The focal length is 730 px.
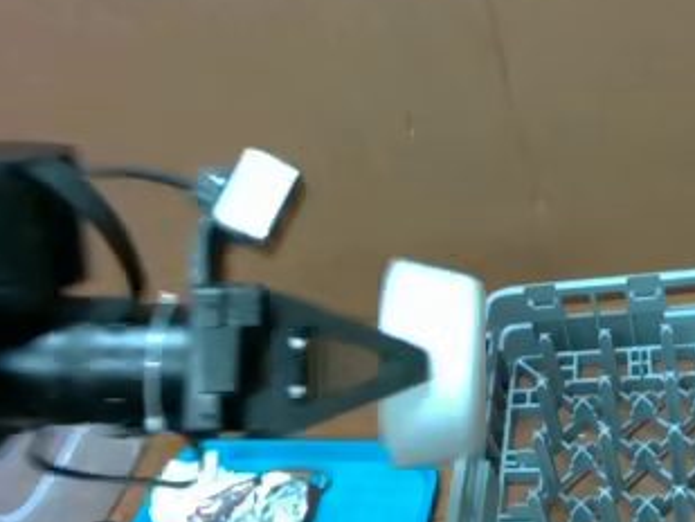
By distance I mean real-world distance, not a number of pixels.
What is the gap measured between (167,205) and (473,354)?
0.562 metres

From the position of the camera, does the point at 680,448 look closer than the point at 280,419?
No

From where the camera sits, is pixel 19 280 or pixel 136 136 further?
pixel 136 136

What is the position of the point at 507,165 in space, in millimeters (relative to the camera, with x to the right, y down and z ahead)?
(153, -92, 688)

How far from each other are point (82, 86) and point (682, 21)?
562 millimetres

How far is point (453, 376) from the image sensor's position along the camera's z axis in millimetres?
356

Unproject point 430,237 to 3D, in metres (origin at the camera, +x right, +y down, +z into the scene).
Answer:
(0.090, -0.025, 0.771)

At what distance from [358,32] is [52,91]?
12.93 inches

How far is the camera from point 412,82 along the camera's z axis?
2.165 feet

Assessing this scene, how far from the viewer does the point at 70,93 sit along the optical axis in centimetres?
78.0

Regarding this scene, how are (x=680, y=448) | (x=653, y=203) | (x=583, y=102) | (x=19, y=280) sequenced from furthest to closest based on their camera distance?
(x=653, y=203)
(x=583, y=102)
(x=680, y=448)
(x=19, y=280)

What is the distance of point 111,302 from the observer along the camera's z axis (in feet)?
1.136

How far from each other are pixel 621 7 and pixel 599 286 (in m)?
0.237

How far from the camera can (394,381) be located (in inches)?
13.53

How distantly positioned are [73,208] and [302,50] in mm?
382

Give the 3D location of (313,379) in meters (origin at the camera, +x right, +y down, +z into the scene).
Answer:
(-0.014, 0.054, 0.336)

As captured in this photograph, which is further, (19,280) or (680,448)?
(680,448)

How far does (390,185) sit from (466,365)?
404mm

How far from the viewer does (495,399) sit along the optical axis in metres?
0.633

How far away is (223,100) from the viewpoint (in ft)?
2.396

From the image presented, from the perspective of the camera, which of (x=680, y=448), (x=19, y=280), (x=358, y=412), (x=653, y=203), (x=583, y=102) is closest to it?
(x=19, y=280)

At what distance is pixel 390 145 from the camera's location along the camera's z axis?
71.0 cm

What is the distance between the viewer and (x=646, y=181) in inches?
25.75
